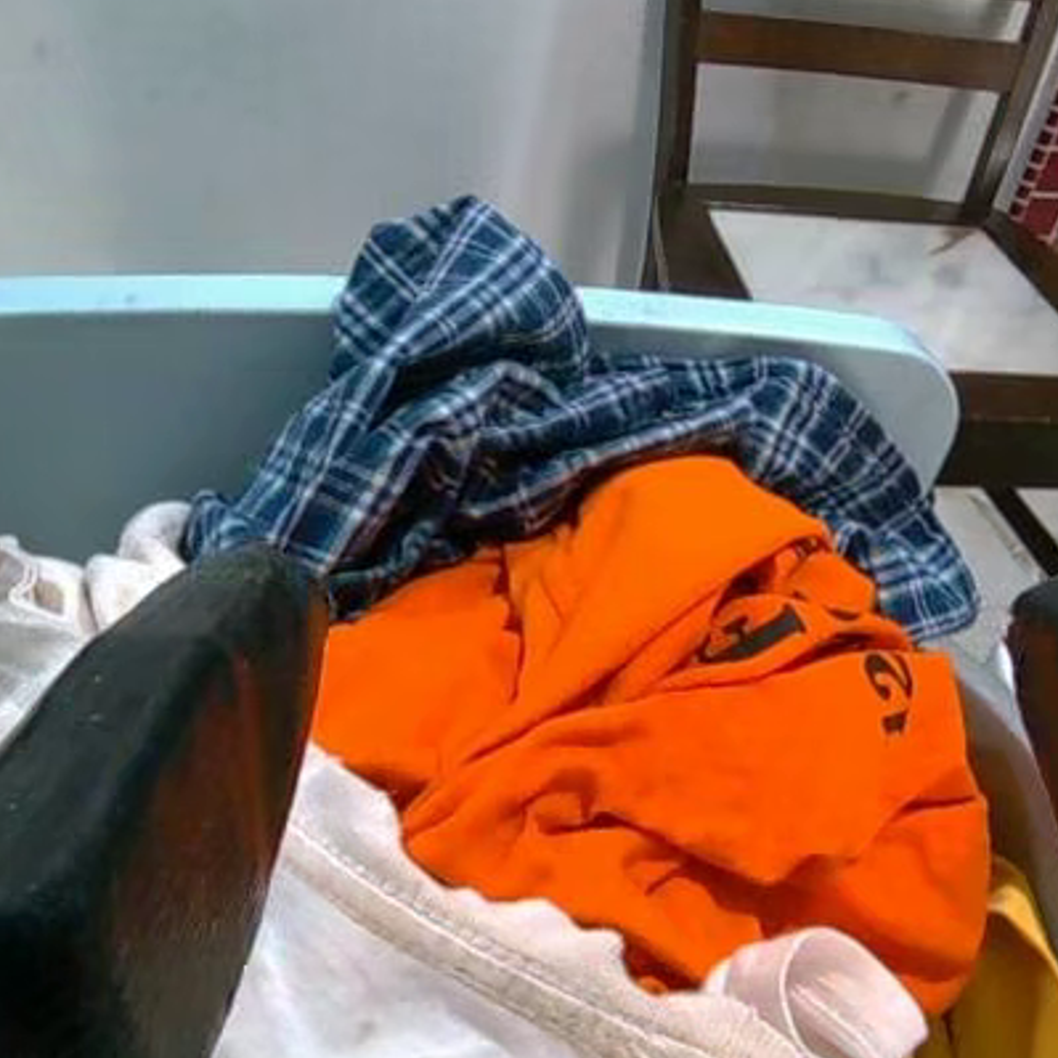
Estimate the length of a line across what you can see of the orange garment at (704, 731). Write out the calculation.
True size ≈ 18.2 cm
Opposite edges: (413, 584), (988, 875)
Size in the image = √((988 - 413)² + (875 - 584)²) = 644 px
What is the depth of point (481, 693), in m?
0.226
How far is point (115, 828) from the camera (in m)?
0.060
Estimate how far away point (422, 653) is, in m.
0.235
